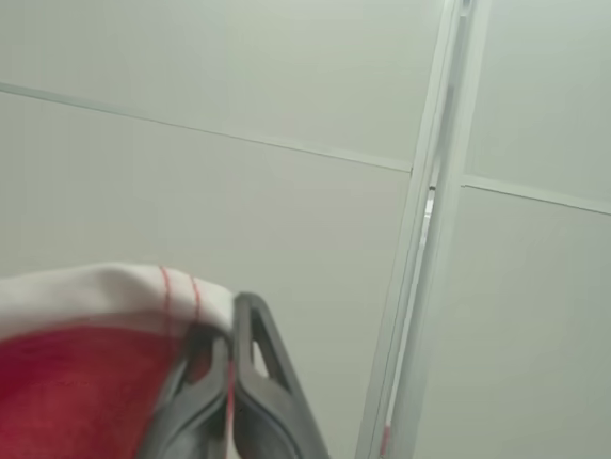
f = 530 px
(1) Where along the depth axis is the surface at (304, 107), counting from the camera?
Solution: Somewhere near 83.6 centimetres.
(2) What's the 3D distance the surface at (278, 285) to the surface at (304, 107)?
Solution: roughly 28.2 centimetres
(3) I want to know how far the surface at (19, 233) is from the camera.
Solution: I'd say 76.1 centimetres.
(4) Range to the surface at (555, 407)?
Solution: Depth: 71.2 centimetres.
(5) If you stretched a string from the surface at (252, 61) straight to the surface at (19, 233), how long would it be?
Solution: Straight line: 45.6 centimetres.
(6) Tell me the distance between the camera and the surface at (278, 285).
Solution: 75.5 centimetres, roughly.
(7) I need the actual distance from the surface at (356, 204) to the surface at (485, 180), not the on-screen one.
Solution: Somewhere around 18.6 centimetres.
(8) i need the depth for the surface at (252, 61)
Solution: Approximately 86.0 centimetres.
